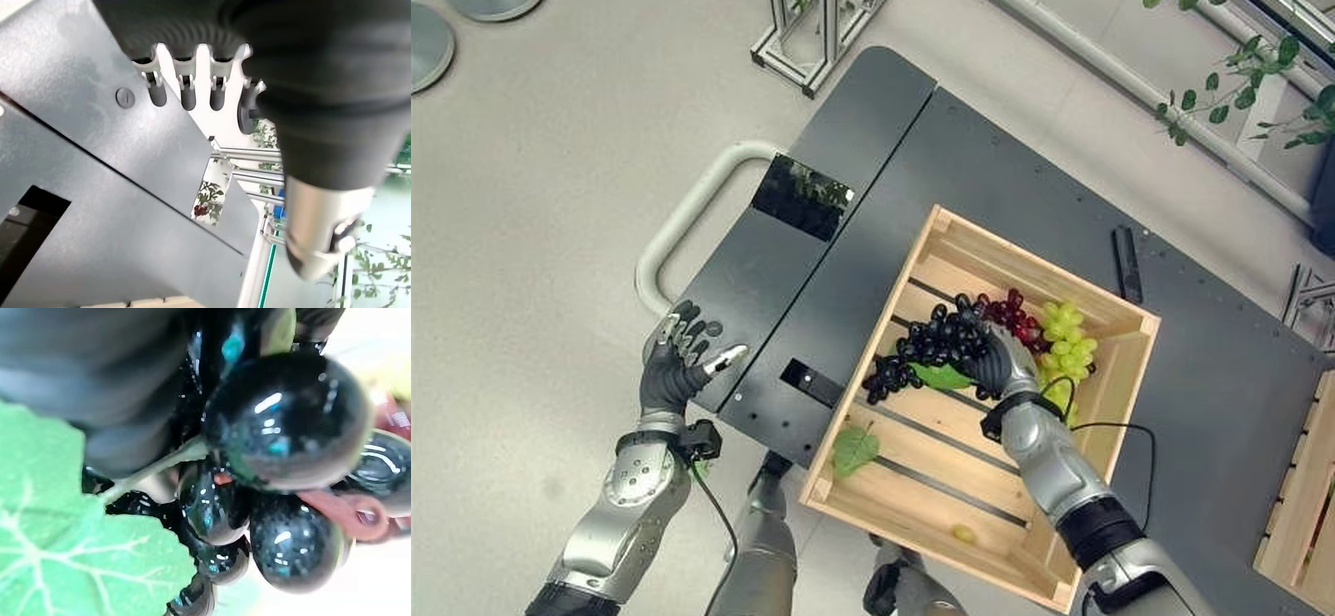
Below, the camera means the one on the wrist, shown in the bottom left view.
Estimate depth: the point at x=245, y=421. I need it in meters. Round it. 0.06 m.
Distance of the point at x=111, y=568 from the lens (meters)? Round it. 0.07 m.
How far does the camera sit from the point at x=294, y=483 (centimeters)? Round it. 6 cm.
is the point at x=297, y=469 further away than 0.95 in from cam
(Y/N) Y.
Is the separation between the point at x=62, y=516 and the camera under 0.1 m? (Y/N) Y.
